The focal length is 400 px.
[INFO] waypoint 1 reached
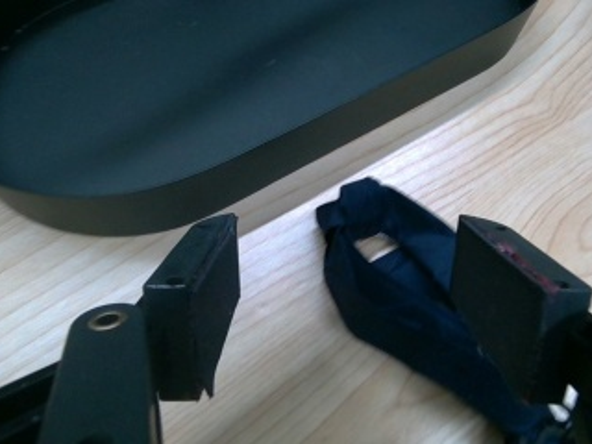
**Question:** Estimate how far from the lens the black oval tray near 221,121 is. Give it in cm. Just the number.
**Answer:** 17.8

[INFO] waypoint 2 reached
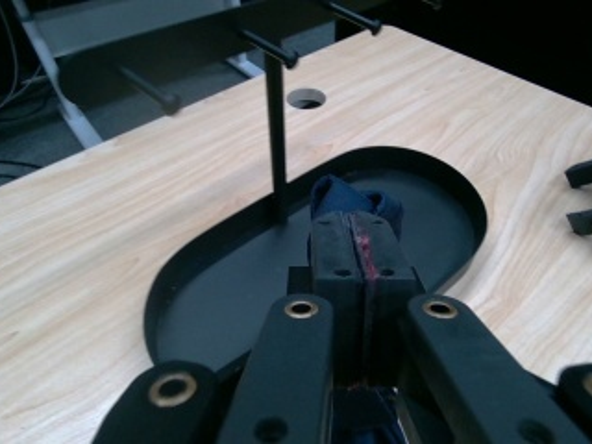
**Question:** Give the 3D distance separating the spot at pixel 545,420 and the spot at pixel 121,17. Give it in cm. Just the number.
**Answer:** 175.1

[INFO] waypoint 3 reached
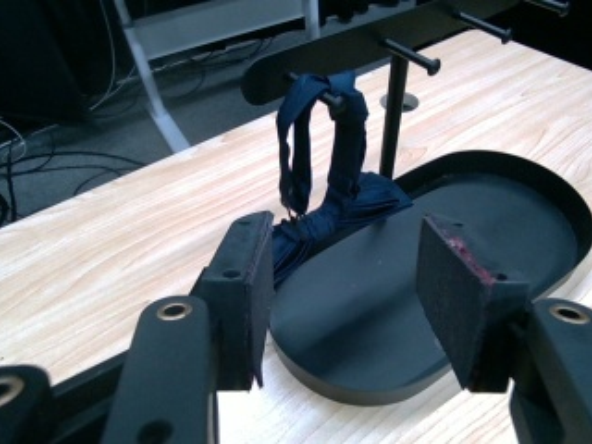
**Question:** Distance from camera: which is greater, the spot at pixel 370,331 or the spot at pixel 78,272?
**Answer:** spot at pixel 78,272

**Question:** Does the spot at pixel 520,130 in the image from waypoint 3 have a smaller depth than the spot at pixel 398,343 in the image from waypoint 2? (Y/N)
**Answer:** N.

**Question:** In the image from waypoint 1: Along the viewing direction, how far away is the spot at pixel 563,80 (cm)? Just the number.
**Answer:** 19.5

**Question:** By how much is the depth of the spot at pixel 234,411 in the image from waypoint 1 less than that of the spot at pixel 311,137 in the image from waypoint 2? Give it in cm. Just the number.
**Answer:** 32.5

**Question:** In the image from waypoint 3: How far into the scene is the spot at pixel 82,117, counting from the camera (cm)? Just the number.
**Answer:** 149.1

